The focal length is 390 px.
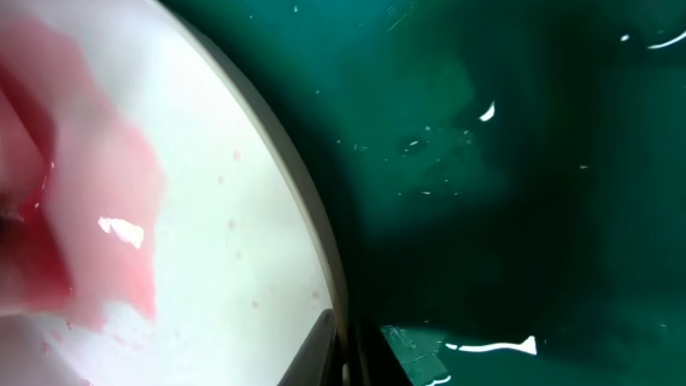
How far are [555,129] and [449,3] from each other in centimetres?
3.3

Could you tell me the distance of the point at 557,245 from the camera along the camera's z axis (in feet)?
0.27

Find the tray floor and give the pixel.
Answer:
(541, 155)

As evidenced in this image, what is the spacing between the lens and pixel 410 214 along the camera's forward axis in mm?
93

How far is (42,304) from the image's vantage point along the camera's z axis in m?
0.15

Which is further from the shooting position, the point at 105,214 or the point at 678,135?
the point at 105,214

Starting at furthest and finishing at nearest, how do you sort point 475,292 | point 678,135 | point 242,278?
point 242,278 > point 475,292 > point 678,135

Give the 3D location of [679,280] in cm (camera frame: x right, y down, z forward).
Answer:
(6.6, 1.7, 7.5)

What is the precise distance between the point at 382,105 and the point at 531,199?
38 mm

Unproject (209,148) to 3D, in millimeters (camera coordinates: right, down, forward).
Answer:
(-38, -12, 111)

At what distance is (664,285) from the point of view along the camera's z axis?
77 mm

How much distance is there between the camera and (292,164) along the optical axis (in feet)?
0.33

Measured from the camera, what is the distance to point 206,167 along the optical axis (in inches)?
4.44

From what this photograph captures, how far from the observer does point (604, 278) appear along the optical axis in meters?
0.08

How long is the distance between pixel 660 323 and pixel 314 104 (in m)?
0.09

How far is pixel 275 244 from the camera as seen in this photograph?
4.35 inches

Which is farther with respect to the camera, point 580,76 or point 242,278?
point 242,278

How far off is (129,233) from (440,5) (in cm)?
12.0

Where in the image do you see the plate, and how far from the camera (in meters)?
[204, 191], 0.116 meters
